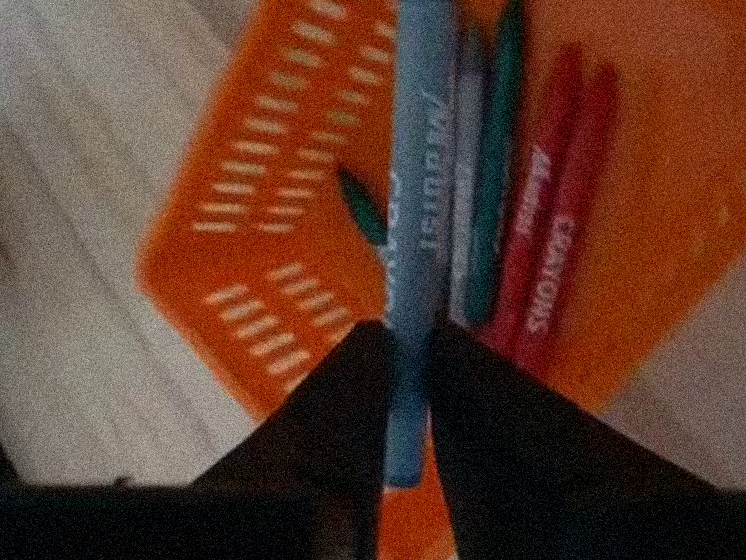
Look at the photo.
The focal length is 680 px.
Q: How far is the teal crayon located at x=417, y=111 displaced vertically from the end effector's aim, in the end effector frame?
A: The up/down offset of the teal crayon located at x=417, y=111 from the tool axis, in the gripper frame, is 4.0 centimeters up.
